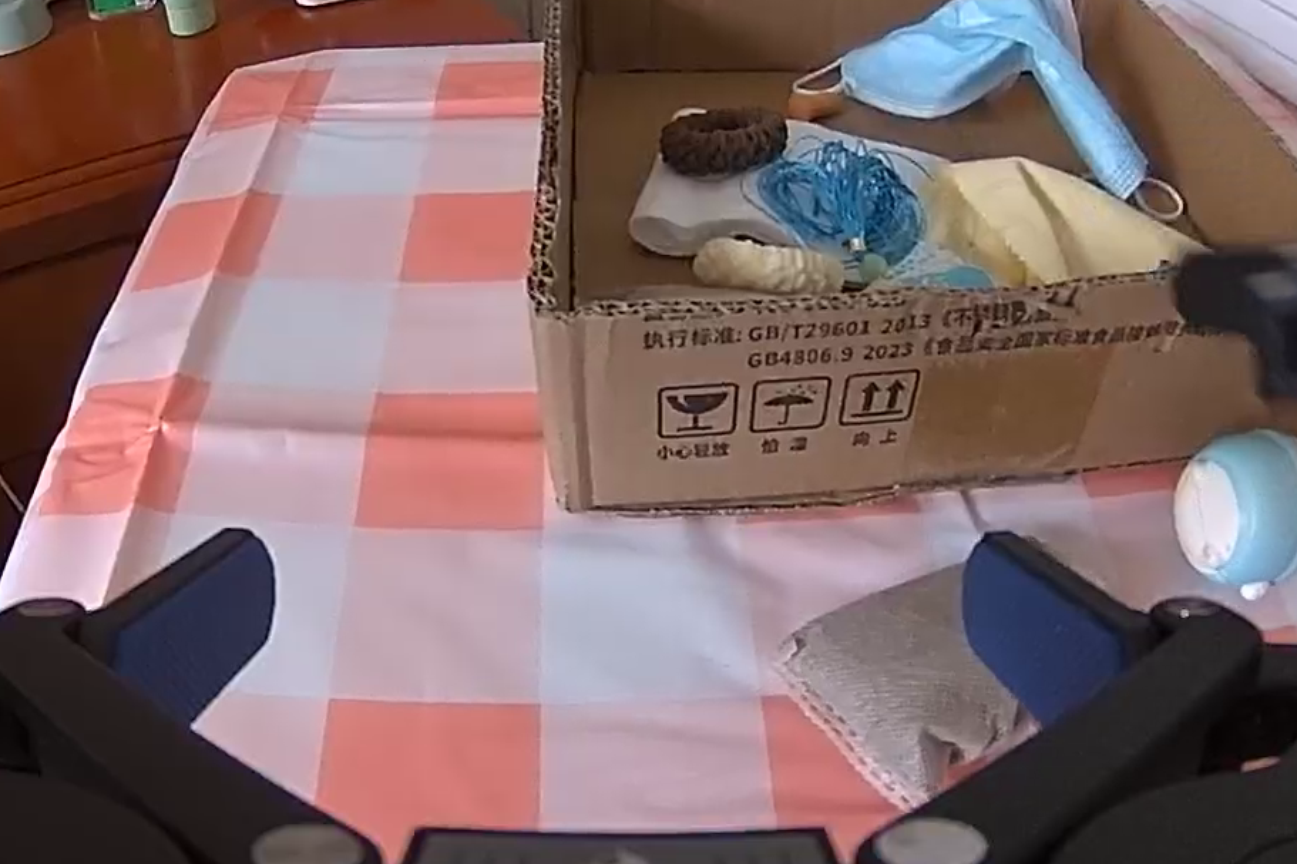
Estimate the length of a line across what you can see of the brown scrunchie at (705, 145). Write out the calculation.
Physical size ~ 4.6 cm
Opposite edges: (659, 146), (785, 139)
Apparent size = sqrt((785 - 659)**2 + (146 - 139)**2) = 126 px
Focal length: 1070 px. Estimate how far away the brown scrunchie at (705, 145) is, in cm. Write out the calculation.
Distance = focal length * physical size / apparent size = 1070 * 4.6 / 126 = 39.1 cm
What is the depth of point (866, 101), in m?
0.45
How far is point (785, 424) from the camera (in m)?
0.28
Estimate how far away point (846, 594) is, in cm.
28.2
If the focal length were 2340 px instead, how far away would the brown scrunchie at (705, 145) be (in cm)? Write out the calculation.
Distance = focal length * physical size / apparent size = 2340 * 4.6 / 126 = 85.4 cm
